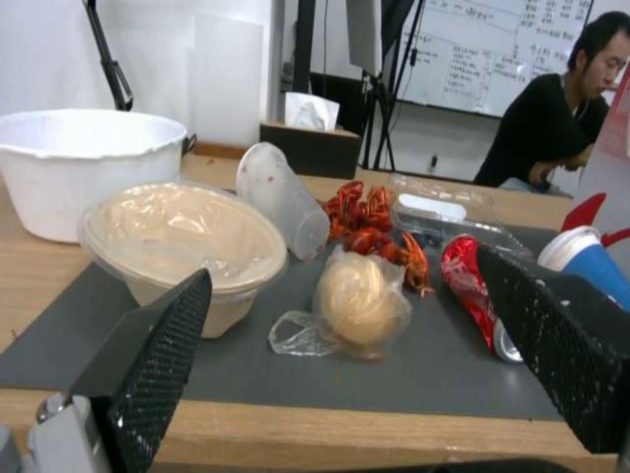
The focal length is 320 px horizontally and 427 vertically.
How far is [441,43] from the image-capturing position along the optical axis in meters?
2.37

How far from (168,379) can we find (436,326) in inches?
12.51

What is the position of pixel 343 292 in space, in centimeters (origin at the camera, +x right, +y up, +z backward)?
(2.7, -3.6, -29.3)

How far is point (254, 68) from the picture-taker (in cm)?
71.8

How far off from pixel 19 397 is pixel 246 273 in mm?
169

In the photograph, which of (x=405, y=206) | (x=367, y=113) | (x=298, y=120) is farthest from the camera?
(x=367, y=113)

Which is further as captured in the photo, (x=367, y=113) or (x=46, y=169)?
(x=367, y=113)

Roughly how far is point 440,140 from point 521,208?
7.244 feet

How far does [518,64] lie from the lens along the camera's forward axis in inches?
96.62

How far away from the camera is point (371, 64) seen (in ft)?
4.20

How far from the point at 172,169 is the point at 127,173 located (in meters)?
0.07

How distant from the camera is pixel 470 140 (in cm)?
281.4

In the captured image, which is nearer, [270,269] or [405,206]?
[270,269]

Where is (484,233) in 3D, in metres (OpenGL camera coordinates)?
(0.286, 0.008, -0.532)

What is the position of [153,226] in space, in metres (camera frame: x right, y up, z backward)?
(-0.174, 0.011, -0.345)

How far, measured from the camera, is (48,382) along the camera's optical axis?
0.23 meters

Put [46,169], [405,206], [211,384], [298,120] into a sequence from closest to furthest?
[211,384] → [46,169] → [405,206] → [298,120]

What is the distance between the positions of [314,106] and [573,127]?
1.49 metres

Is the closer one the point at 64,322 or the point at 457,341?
the point at 64,322

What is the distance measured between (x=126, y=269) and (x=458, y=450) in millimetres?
265

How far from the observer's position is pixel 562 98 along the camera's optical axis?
153.3 cm

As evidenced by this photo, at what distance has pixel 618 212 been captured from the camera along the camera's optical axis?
0.46 meters

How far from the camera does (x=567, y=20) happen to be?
2.38 metres
